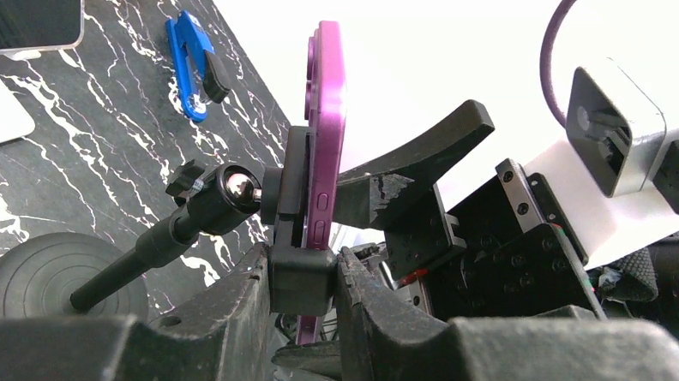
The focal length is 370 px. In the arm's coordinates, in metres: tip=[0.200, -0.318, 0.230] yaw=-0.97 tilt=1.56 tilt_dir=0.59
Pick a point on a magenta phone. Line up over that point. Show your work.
Magenta phone: at (327, 68)
Going straight down, the gripper lands at: (44, 352)
Offset right in the image: about -0.051 m (measured parallel to the ground, though from here the point appears right of the landing spot)
Offset up in the image: about 0.021 m
Image right, in the arm's axes = (cos(yaw), sin(yaw)) = (cos(-0.97), sin(-0.97)) = (0.565, -0.825)
Image up, in the arm's axes = (-sin(yaw), cos(yaw)) = (0.825, 0.565)
Move = offset right * image right + offset up * image up = -0.051 * (0.565, -0.825) + 0.021 * (0.825, 0.565) = (-0.011, 0.054) m
New position = tip + move = (0.200, -0.318) + (-0.011, 0.054) = (0.189, -0.264) m
Distance to move = sqrt((-0.011)^2 + 0.054^2) = 0.055 m
Lined up to begin with (within 0.02 m)? 0.055 >= 0.02, so no
